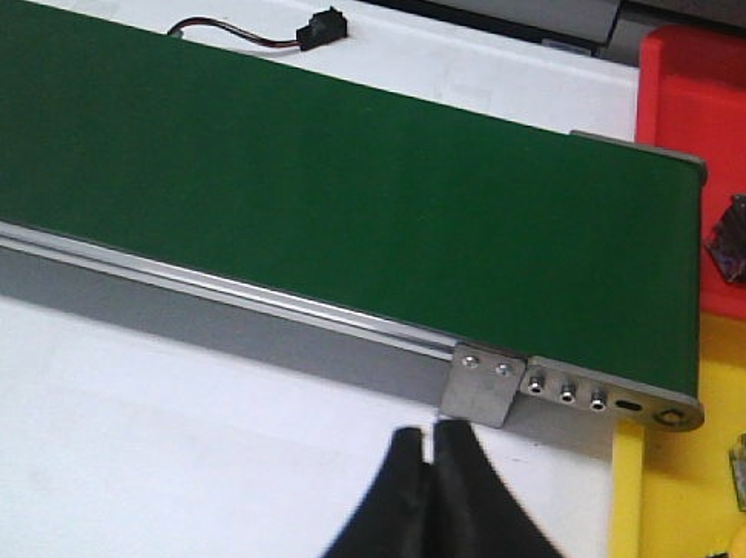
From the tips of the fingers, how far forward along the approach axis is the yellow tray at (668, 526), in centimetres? 20.4 centimetres
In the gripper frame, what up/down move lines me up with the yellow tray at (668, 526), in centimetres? down by 17.4 centimetres
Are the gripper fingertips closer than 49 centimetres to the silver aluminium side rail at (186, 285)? yes
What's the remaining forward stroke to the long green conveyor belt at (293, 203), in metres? 0.271 metres
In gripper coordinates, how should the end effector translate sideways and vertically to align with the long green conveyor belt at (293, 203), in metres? left by 0.068 metres, then down by 0.027 metres
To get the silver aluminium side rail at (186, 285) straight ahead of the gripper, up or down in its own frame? down
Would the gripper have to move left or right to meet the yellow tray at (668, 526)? right
